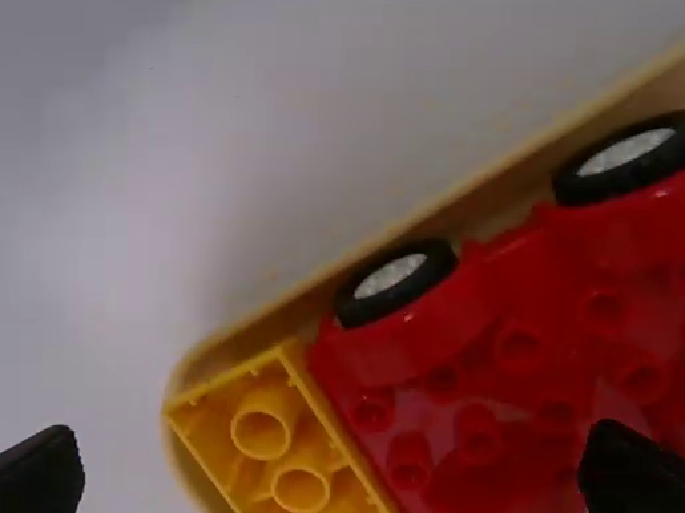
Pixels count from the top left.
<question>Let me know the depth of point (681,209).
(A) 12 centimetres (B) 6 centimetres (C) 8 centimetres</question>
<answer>C</answer>
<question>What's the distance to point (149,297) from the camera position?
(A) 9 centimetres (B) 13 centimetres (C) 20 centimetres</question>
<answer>B</answer>
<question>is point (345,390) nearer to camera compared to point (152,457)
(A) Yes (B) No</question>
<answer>A</answer>
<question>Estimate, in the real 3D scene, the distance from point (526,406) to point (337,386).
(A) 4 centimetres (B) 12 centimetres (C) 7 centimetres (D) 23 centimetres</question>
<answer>A</answer>
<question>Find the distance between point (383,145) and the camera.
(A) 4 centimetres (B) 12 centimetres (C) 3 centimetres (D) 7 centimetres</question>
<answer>B</answer>
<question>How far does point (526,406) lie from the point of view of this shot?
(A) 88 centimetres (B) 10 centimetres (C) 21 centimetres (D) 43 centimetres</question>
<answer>B</answer>
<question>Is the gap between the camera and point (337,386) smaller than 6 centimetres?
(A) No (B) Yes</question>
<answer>A</answer>
